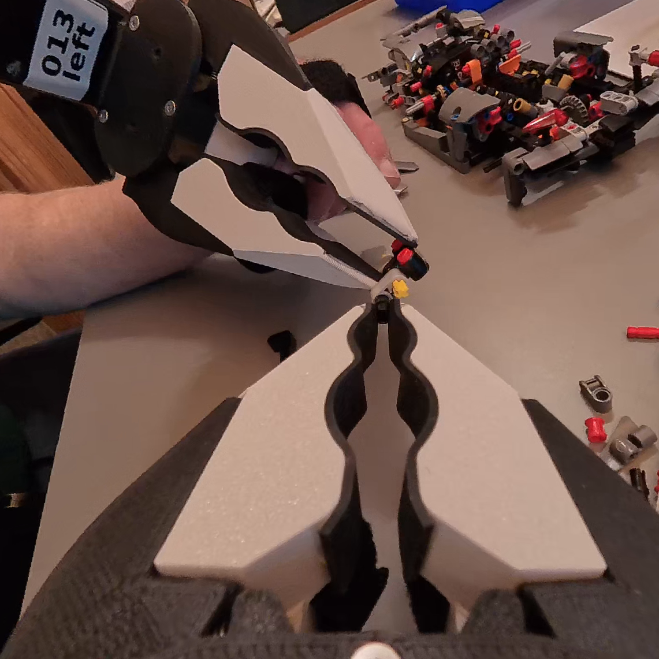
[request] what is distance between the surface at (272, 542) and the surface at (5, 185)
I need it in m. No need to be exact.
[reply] 0.81 meters
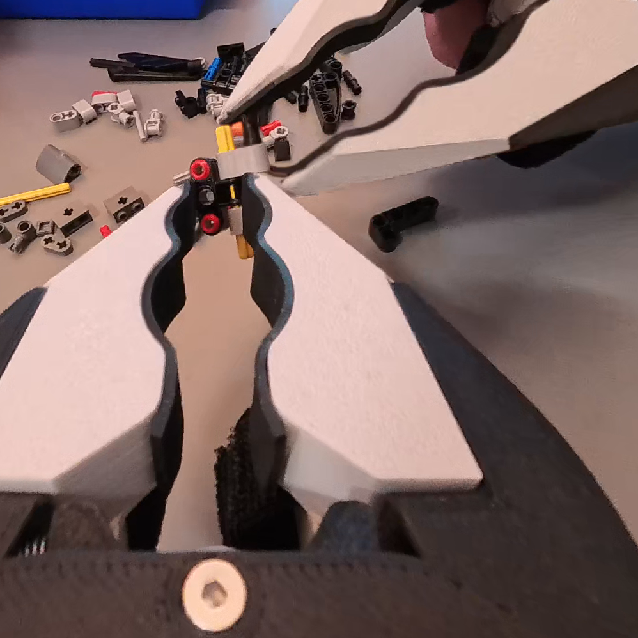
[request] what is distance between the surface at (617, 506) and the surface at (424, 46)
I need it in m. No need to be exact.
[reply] 0.24 meters
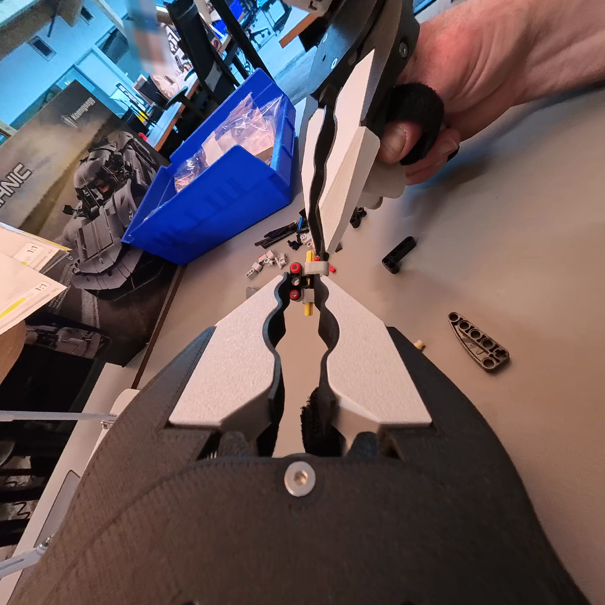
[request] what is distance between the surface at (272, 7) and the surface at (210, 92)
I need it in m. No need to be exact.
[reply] 4.01 meters
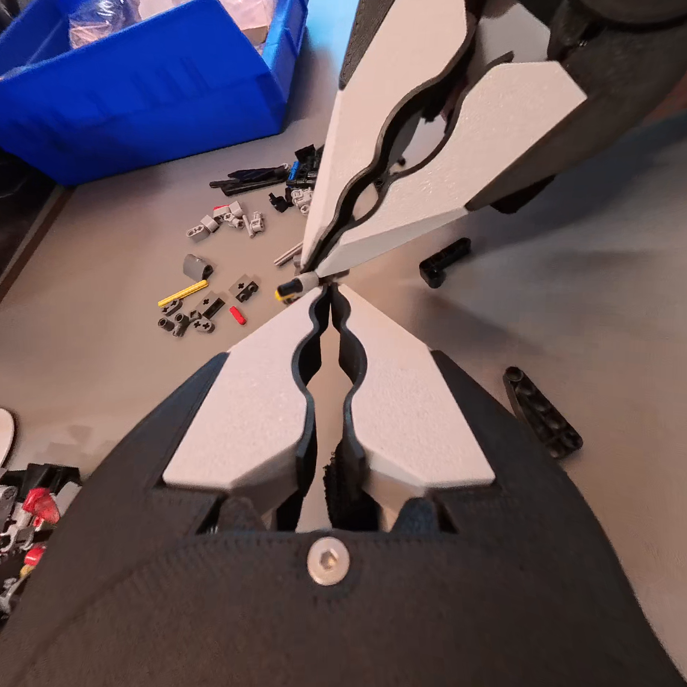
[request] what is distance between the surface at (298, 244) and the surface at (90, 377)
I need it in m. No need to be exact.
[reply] 0.17 meters
